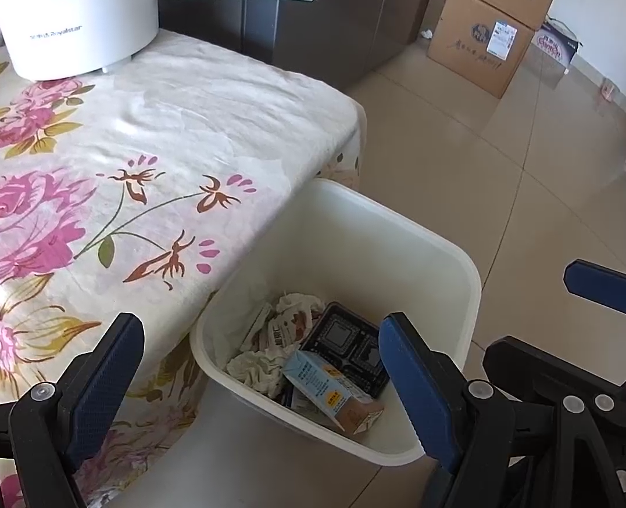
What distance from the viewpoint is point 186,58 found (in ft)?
1.271

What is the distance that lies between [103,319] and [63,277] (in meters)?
0.048

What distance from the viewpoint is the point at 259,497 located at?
0.436 meters

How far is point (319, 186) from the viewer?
33.9 cm

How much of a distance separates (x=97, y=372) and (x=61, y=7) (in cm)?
39.3

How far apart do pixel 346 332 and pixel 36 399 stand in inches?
16.69

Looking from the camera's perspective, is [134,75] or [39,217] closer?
[39,217]

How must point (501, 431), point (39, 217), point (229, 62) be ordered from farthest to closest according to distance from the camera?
1. point (229, 62)
2. point (39, 217)
3. point (501, 431)

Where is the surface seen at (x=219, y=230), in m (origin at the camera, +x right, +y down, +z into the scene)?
(-0.069, -0.017, 0.273)

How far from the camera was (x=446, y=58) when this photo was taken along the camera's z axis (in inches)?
53.66

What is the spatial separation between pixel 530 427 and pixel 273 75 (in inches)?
16.30

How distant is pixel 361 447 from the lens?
0.271 m

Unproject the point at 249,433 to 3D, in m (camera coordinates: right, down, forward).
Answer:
(-0.082, 0.256, 0.481)

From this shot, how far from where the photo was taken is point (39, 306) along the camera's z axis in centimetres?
20.8

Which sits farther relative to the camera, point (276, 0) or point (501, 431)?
point (276, 0)

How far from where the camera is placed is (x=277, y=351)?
45.0 centimetres

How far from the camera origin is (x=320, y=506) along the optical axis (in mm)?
452

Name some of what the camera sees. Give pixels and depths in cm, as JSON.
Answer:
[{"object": "flower-clothed bench", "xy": [134, 133], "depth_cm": 31.2}]
